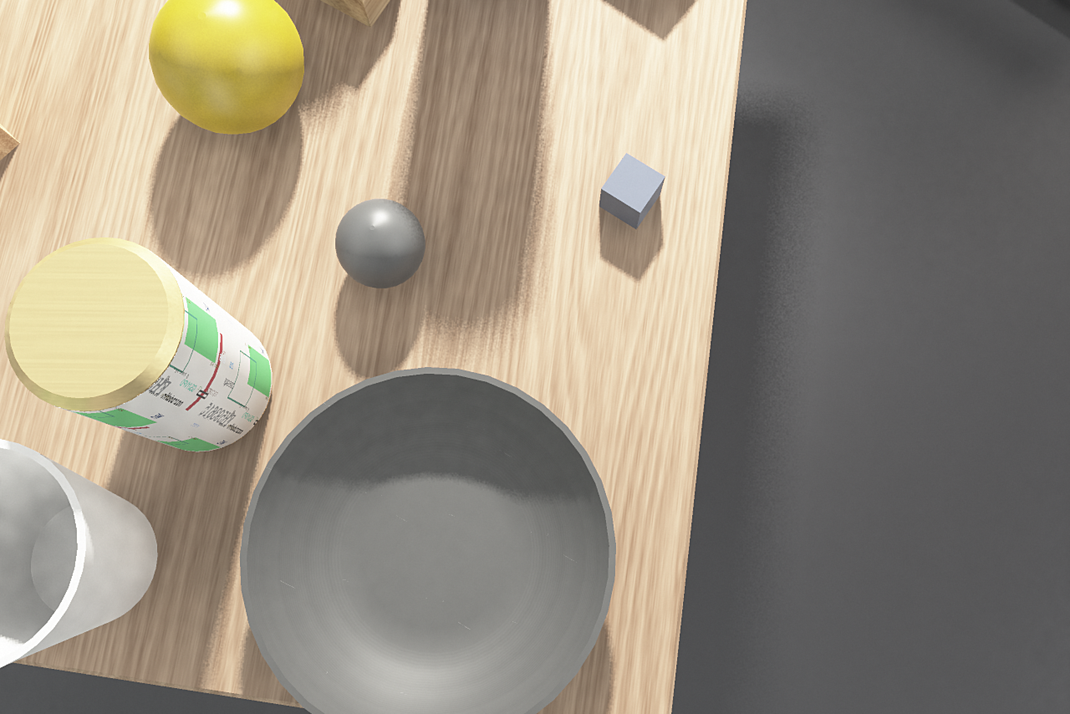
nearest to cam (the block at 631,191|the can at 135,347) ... The can.
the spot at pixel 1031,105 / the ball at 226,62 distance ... 138.8 cm.
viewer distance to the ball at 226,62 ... 43.1 cm.
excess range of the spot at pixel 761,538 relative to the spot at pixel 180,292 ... 96.7 cm.
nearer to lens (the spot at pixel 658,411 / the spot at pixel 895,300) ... The spot at pixel 658,411.
